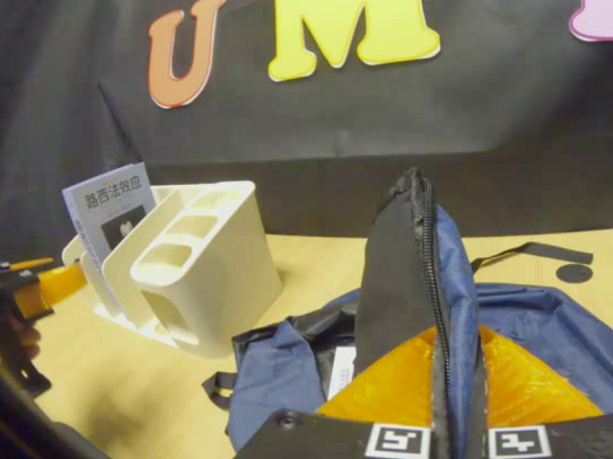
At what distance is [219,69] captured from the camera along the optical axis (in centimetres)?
79.4

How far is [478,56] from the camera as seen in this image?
0.46 m

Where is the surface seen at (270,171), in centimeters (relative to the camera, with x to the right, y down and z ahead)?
(-8.1, -13.5, 78.8)

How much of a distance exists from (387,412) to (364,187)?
60.9cm

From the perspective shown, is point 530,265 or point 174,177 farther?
point 174,177

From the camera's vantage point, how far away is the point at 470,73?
1.584ft

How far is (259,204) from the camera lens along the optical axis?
0.85 m

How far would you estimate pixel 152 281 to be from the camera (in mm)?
422

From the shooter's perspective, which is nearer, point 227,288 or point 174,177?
point 227,288

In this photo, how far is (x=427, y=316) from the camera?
13.8cm

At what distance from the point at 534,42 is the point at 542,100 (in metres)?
0.11

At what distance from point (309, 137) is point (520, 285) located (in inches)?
19.50

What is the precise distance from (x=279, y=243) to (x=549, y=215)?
1.795 feet

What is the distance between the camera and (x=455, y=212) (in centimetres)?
61.1

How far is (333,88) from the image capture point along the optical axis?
2.097 ft

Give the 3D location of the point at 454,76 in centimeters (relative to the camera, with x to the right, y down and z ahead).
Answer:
(21.6, -27.5, 50.0)

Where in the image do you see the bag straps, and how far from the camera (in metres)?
(530, 248), 0.529 metres

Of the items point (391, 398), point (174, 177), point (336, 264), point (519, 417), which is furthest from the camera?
point (174, 177)
